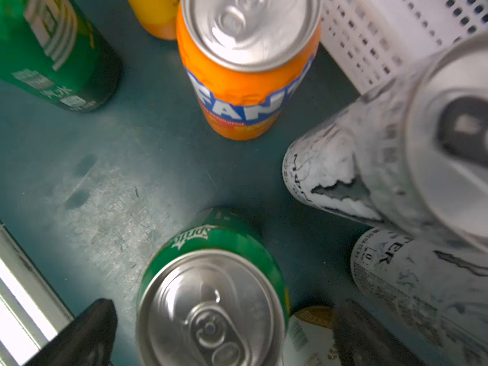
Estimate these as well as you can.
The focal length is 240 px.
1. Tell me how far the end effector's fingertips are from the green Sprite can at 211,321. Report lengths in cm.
0.6 cm
